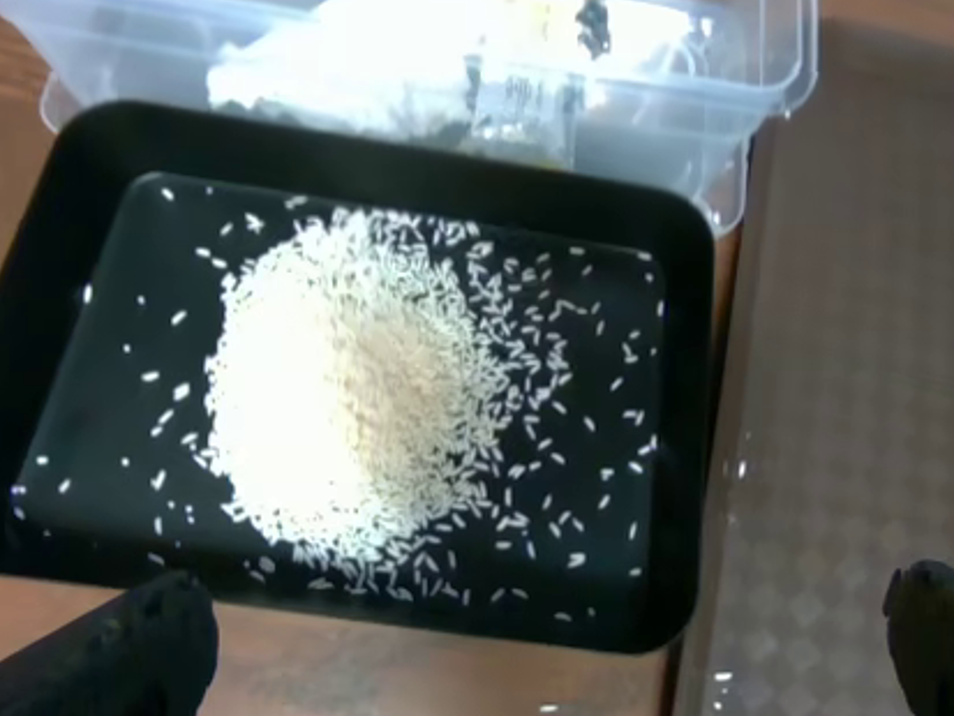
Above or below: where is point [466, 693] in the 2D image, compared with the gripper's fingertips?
Below.
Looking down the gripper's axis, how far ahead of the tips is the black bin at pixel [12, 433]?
170 millimeters.
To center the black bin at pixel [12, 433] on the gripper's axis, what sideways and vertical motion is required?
Left 205 millimeters; down 86 millimeters.
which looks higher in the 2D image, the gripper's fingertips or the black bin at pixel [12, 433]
The black bin at pixel [12, 433].
